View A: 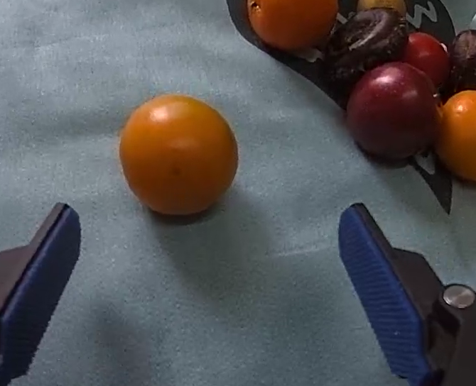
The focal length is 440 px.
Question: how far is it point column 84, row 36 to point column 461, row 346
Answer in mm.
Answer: About 182 mm apart.

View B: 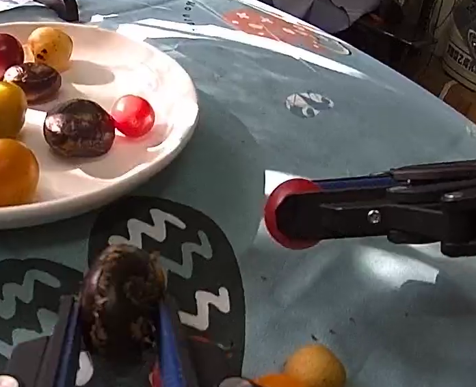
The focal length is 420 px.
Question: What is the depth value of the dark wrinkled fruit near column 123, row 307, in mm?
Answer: The dark wrinkled fruit near column 123, row 307 sits about 118 mm away.

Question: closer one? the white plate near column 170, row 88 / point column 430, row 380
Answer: I'd say point column 430, row 380.

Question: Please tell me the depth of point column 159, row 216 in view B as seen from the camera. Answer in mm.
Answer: About 229 mm from the camera.

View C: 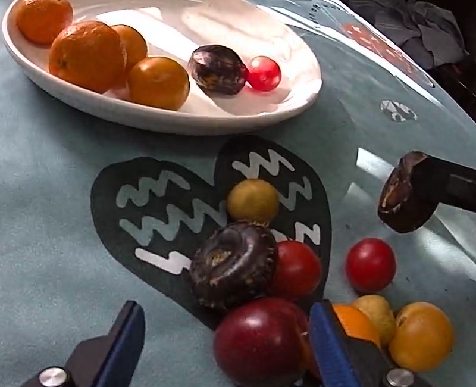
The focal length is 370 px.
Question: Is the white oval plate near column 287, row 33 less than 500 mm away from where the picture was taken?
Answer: yep

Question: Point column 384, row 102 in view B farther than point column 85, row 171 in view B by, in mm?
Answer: 186 mm behind.

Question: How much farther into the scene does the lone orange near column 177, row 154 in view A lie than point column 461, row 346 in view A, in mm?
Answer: Depth difference is 58 mm.

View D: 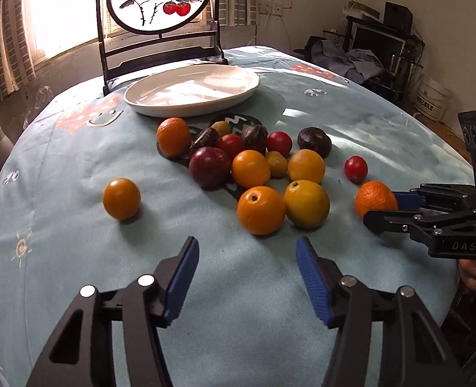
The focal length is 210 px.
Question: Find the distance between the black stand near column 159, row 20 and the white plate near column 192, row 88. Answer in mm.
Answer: Around 295 mm.

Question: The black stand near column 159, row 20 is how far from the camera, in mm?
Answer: That's 403 mm.

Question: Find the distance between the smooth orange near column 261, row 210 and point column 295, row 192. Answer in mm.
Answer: Looks like 32 mm.

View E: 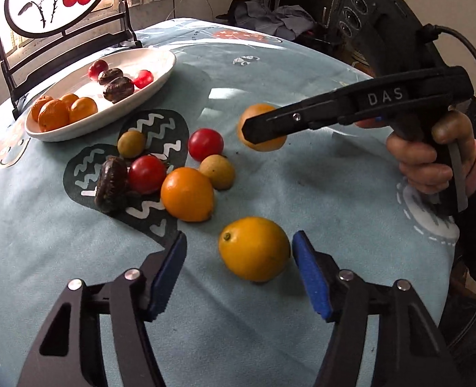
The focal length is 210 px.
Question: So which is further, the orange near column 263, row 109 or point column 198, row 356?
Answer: It's the orange near column 263, row 109.

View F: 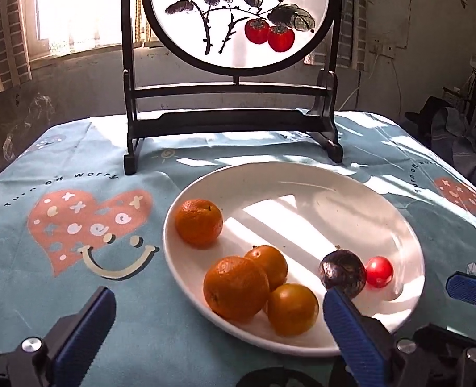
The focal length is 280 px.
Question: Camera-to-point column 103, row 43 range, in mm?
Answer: Approximately 825 mm.

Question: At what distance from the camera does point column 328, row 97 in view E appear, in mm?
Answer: Roughly 95 mm.

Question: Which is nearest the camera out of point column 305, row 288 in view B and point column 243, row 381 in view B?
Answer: That's point column 243, row 381 in view B.

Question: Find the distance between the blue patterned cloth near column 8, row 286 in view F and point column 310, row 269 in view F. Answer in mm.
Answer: roughly 292 mm

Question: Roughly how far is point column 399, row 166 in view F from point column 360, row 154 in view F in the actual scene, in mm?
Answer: I'd say 80 mm.

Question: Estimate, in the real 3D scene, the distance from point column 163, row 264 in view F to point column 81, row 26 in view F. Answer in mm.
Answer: approx 1012 mm

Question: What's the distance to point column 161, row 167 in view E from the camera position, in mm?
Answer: It's 153 mm away.

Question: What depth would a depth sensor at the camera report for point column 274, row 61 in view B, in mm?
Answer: I'd estimate 411 mm.

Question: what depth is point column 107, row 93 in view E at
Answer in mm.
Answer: 203 mm, roughly.

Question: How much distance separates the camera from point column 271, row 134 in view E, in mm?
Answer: Approximately 131 mm.

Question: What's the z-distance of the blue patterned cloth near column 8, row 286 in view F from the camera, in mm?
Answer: Looks like 181 mm.

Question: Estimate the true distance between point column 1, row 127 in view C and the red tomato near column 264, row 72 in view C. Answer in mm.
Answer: Estimated: 187 mm.

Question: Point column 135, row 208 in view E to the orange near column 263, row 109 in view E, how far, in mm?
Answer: I get 122 mm.

